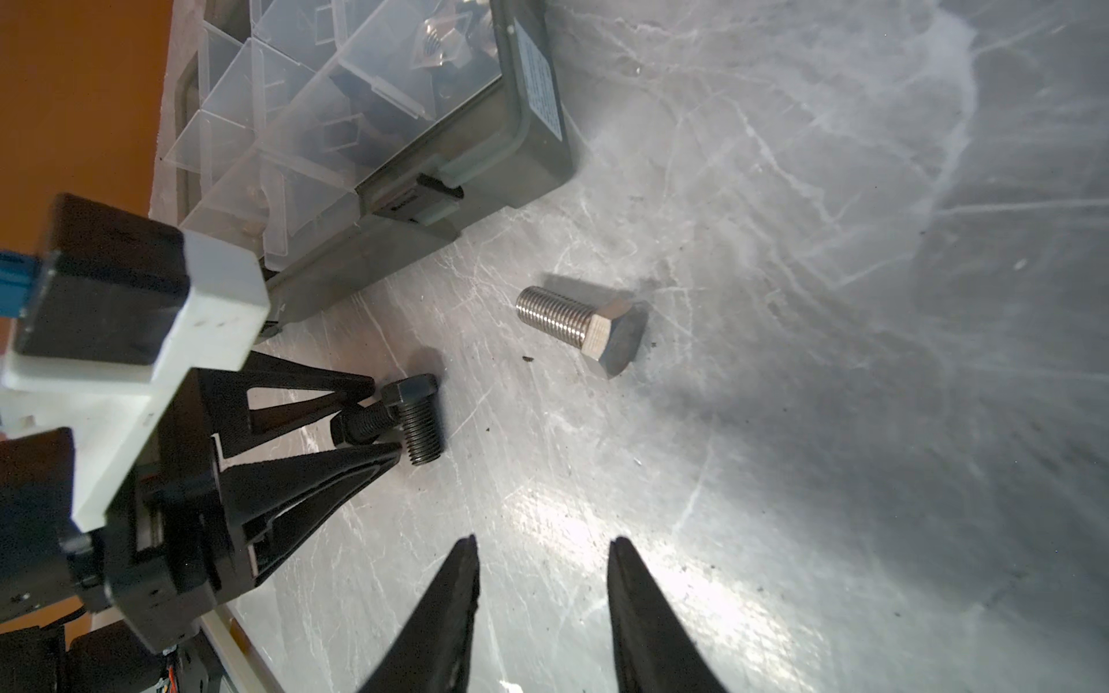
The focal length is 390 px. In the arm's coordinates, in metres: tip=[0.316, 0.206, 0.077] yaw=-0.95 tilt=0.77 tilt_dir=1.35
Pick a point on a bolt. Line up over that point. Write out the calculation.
Bolt: pixel (606, 330)
Where the gripper would land: (629, 489)
Error right in the picture: about 0.003 m
Error up in the picture: about 0.054 m
Picture right, in the arm's axes = (cos(yaw), sin(yaw)) = (cos(-0.95), sin(-0.95)) = (0.582, -0.813)
Picture up, in the arm's axes = (-sin(yaw), cos(yaw)) = (0.813, 0.582)
Move = error right * picture right + error up * picture up = 0.003 * (0.582, -0.813) + 0.054 * (0.813, 0.582) = (0.046, 0.029) m
New position = tip + move = (0.316, 0.206) + (0.046, 0.029) = (0.362, 0.235) m
Length of the move = sqrt(0.046^2 + 0.029^2) = 0.054 m
Lined up already (within 0.02 m)? 0.054 >= 0.02, so no
